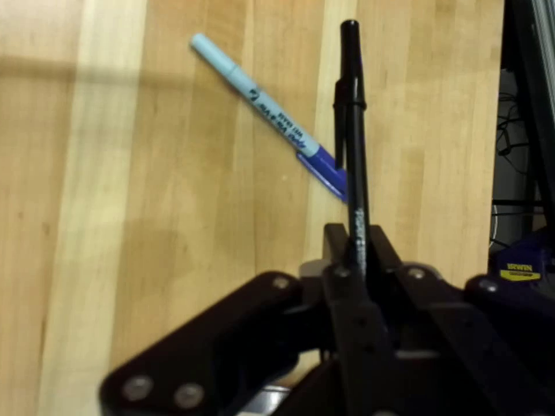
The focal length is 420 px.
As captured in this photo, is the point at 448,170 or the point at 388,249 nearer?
the point at 388,249

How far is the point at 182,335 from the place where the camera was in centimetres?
9.7

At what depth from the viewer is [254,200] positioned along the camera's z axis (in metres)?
0.235

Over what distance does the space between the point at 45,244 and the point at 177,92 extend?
93 millimetres

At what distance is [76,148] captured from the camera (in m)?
0.187

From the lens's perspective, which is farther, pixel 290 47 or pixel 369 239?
pixel 290 47

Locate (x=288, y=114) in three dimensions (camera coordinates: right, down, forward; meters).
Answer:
(0.006, -0.052, 0.236)

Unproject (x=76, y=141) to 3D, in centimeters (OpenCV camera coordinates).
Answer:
(-8.8, -2.9, 18.7)

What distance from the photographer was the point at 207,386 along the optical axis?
0.277 ft

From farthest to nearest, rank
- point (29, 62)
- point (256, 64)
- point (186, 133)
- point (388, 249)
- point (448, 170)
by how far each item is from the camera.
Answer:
1. point (448, 170)
2. point (256, 64)
3. point (186, 133)
4. point (29, 62)
5. point (388, 249)

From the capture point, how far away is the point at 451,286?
12.1cm

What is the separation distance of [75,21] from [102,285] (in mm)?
117

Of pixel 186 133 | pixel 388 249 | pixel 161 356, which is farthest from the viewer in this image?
pixel 186 133

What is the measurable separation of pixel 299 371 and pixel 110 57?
19.6 centimetres

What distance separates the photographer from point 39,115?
0.589ft

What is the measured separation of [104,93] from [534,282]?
67.5cm

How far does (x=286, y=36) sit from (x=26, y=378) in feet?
0.705

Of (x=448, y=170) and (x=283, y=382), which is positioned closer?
(x=283, y=382)

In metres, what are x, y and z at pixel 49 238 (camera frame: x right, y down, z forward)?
(-0.097, 0.013, 0.181)

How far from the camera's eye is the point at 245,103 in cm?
23.2

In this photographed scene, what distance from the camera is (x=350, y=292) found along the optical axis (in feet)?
0.380

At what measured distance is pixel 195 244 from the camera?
0.216m
